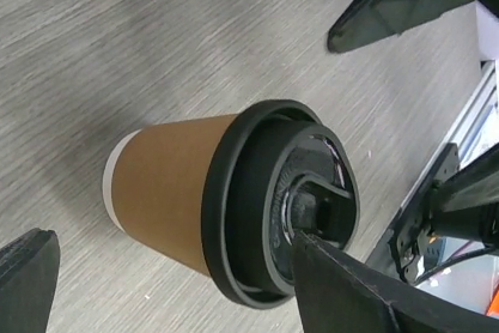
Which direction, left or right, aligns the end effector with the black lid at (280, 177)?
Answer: right
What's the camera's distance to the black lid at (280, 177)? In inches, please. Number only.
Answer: 6.9
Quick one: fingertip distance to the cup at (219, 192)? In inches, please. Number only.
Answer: 1.1
